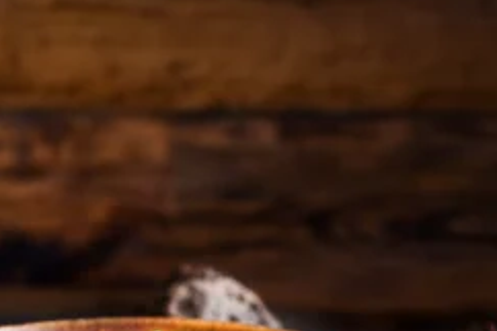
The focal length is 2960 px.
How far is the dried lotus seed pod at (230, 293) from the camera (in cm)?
103.6
